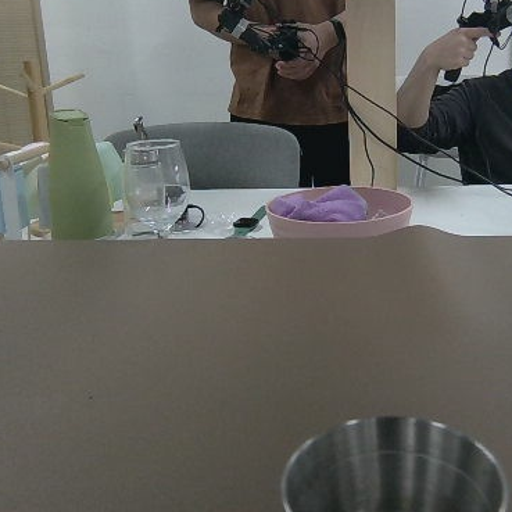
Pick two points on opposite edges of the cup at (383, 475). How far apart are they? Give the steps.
Actual span ≈ 10.1 cm
Opposite edges: (283, 475), (502, 475)
Span in pixels = 502 - 283 = 219 px
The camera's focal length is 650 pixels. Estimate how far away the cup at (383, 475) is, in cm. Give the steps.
Distance from the camera = focal length · actual span / span in pixels = 650 · 10.1 / 219 = 30.0 cm
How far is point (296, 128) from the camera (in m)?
1.633
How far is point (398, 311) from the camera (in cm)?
50.2
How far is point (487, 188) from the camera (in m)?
1.339
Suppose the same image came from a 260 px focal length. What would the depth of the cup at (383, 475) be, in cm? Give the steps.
Distance from the camera = focal length · actual span / span in pixels = 260 · 10.1 / 219 = 12.0 cm
